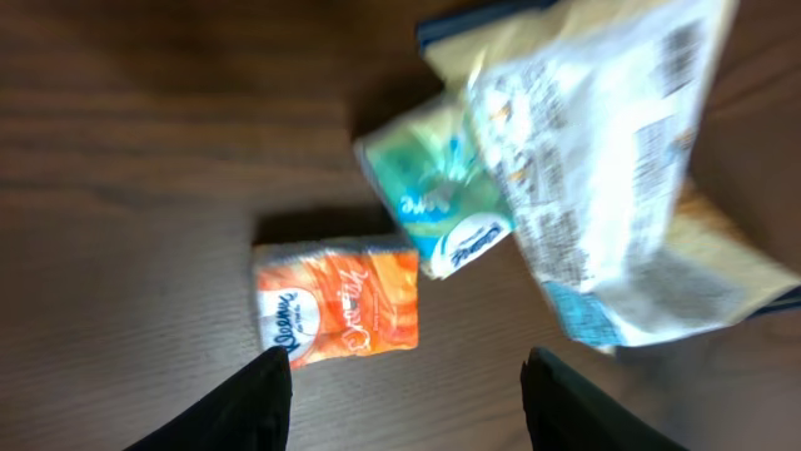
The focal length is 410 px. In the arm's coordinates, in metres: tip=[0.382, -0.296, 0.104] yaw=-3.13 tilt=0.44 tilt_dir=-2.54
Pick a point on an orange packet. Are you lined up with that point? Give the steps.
Orange packet: at (334, 283)
Where the gripper would land: (328, 264)
Offset right in the image ≈ 0.003 m
Offset up in the image ≈ -0.008 m
Image right, in the arm's axes = (cos(yaw), sin(yaw)) = (cos(-3.13), sin(-3.13)) = (-1.000, -0.012)
Image up, in the arm's axes = (-sin(yaw), cos(yaw)) = (0.012, -1.000)
Move = offset right × image right + offset up × image up = 0.003 × (-1.000, -0.012) + (-0.008) × (0.012, -1.000) = (-0.003, 0.008) m
New position = tip + move = (0.382, -0.296) + (-0.003, 0.008) = (0.379, -0.288) m
Length of the move = √((-0.003)² + 0.008²) = 0.009 m
Lined up (within 0.02 m)? 0.009 < 0.02, so yes
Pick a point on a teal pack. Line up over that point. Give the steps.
Teal pack: at (434, 187)
Where the gripper would land: (328, 264)
Offset right in the image ≈ 0.045 m
Offset up in the image ≈ 0.032 m
Image right, in the arm's axes = (cos(yaw), sin(yaw)) = (cos(-3.13), sin(-3.13)) = (-1.000, -0.012)
Image up, in the arm's axes = (-sin(yaw), cos(yaw)) = (0.012, -1.000)
Move = offset right × image right + offset up × image up = 0.045 × (-1.000, -0.012) + 0.032 × (0.012, -1.000) = (-0.045, -0.033) m
New position = tip + move = (0.382, -0.296) + (-0.045, -0.033) = (0.337, -0.329) m
Length of the move = √((-0.045)² + (-0.033)²) = 0.056 m
Lined up before moving (within 0.02 m)? 0.056 ≥ 0.02, so no
